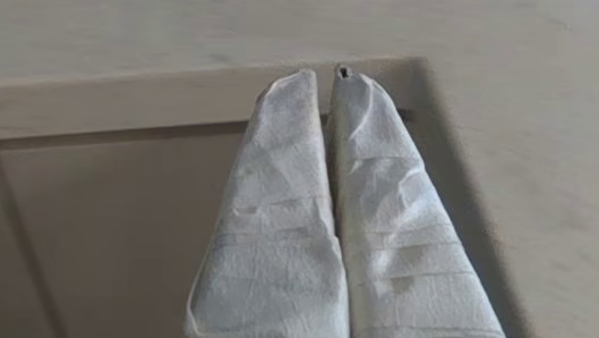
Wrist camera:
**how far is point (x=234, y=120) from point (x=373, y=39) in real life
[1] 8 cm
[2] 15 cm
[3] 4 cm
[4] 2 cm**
[1]

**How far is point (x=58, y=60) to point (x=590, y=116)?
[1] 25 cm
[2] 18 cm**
[1]

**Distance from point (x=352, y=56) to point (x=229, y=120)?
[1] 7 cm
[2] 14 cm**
[1]

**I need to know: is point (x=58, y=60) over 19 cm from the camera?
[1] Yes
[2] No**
[1]

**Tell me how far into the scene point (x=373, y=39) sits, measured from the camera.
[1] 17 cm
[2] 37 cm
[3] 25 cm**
[2]

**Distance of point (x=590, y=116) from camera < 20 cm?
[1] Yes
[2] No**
[2]

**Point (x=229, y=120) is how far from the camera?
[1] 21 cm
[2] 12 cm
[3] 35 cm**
[3]

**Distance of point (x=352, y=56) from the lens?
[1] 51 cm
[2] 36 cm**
[2]

